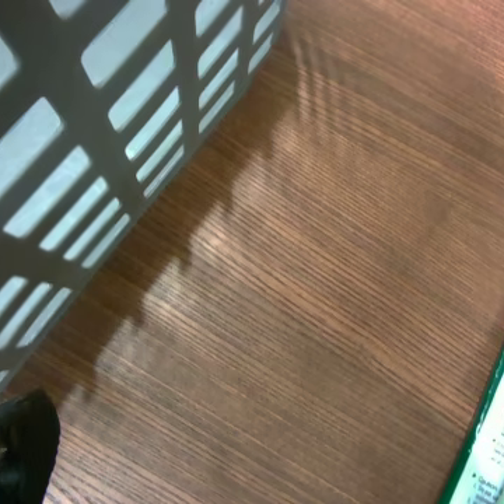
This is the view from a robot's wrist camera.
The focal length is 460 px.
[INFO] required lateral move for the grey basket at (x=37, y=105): left
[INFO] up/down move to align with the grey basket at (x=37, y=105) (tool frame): up by 0.059 m
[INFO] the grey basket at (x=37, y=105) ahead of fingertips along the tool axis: 0.023 m
